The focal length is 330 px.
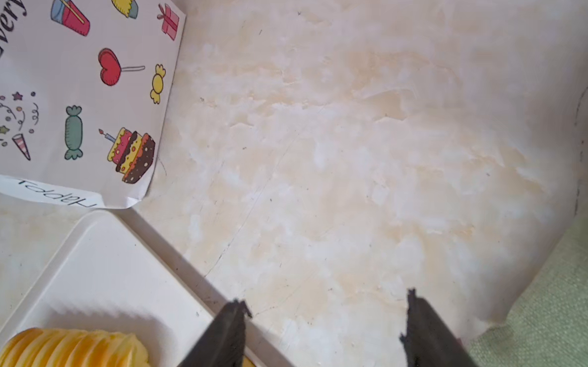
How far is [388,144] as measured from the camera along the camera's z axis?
0.986 feet

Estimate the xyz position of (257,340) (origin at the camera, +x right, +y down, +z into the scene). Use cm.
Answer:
(-2.9, 12.2, 30.6)

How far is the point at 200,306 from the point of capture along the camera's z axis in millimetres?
321

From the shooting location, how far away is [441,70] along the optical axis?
0.297 m

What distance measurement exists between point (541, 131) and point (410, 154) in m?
0.110

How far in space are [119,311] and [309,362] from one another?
19.0 centimetres

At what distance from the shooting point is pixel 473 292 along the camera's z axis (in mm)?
262

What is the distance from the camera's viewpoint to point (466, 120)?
28.3 centimetres

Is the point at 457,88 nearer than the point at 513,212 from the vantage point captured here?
No

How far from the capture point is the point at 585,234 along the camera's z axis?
0.191 meters

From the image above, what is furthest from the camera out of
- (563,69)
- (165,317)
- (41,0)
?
(165,317)

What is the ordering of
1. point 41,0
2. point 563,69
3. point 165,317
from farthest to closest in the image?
1. point 165,317
2. point 563,69
3. point 41,0

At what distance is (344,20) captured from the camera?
0.338 meters

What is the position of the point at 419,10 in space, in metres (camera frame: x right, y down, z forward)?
(0.129, -0.165, 0.315)

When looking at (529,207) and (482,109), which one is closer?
(529,207)

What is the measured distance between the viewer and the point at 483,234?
0.873 feet

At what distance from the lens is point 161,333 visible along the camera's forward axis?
33.3 cm

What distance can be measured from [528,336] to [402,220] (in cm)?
11.4

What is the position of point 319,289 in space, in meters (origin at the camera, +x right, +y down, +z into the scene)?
(0.024, 0.082, 0.297)

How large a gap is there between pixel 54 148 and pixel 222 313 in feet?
0.799

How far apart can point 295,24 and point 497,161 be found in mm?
241

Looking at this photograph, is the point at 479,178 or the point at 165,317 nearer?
the point at 479,178

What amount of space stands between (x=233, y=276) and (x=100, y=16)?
9.62 inches
